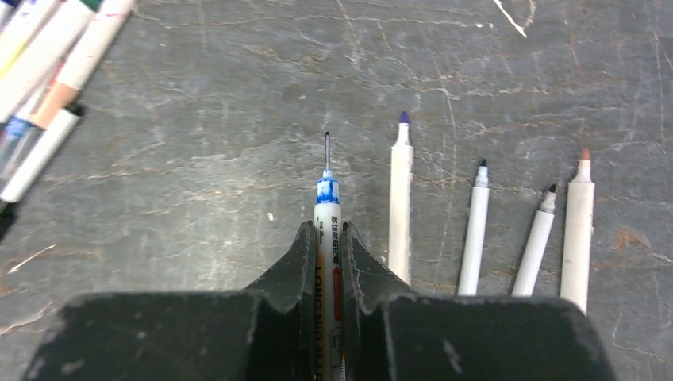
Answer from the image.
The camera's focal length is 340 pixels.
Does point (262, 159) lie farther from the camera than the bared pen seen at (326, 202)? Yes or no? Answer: Yes
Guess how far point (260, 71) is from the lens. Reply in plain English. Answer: Point (260, 71) has a depth from the camera of 209 millimeters.
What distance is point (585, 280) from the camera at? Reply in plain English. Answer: The camera sees point (585, 280) at a depth of 192 millimeters.
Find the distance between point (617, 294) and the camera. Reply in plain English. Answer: Seen from the camera, point (617, 294) lies at a depth of 200 millimeters.
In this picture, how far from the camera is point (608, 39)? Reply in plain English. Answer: In camera coordinates, point (608, 39) has a depth of 201 millimeters.
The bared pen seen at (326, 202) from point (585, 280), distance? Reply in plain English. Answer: Point (585, 280) lies at a distance from the bared pen seen at (326, 202) of about 162 millimeters.
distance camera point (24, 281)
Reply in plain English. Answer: Seen from the camera, point (24, 281) lies at a depth of 215 millimeters.
